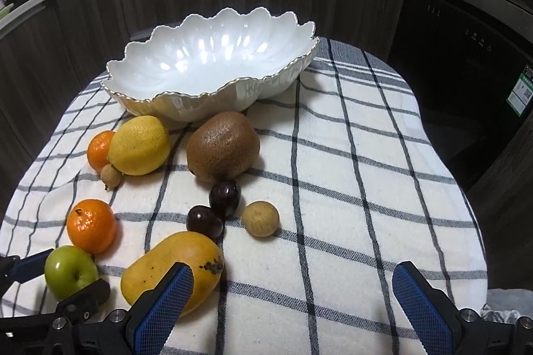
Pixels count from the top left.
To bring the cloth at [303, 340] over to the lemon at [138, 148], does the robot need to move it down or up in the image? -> Up.
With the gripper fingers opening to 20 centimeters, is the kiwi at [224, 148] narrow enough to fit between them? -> Yes.
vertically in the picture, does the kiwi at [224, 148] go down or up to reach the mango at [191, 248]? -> Down.
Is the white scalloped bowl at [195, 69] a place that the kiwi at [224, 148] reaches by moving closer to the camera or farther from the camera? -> Farther.
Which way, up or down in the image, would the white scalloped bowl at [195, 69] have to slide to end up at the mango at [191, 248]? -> Down.
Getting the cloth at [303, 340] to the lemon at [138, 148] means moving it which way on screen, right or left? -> Left.
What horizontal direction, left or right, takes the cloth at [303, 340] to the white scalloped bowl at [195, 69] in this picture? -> Left.
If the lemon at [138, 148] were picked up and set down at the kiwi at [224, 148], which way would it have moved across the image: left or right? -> Right.
